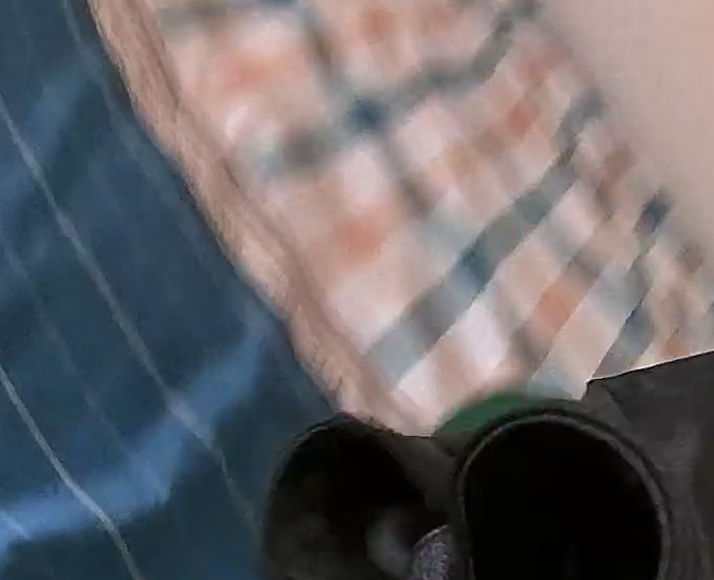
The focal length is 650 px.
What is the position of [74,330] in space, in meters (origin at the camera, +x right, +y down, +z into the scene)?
(-0.115, 0.010, 0.245)

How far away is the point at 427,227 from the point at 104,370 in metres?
0.22

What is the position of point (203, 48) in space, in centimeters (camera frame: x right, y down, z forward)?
(-9.6, -14.6, 36.1)

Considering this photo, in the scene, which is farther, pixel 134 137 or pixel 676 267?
pixel 676 267

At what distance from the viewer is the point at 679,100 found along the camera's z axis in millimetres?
627

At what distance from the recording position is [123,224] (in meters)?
0.28

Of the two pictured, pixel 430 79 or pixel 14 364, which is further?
pixel 430 79

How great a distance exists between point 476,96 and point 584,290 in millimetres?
183

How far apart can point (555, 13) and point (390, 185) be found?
17.12 inches

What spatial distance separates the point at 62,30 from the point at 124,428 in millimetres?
222

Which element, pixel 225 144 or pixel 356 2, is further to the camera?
pixel 356 2

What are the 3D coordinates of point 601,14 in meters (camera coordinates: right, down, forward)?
(0.251, -0.325, 0.649)

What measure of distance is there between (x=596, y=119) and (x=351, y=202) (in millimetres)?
375

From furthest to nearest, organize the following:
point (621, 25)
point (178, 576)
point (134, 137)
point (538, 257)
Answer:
point (621, 25), point (538, 257), point (134, 137), point (178, 576)

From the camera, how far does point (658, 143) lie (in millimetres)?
659

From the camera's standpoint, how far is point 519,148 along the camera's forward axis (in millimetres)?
509

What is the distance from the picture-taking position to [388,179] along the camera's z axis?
399 mm

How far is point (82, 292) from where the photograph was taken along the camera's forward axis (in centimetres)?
25.4

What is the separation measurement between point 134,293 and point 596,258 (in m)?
0.37

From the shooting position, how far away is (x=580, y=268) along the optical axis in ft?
1.56

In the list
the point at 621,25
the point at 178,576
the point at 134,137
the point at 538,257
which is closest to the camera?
the point at 178,576

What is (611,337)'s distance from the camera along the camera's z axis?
17.87 inches

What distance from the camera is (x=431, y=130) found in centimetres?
44.9
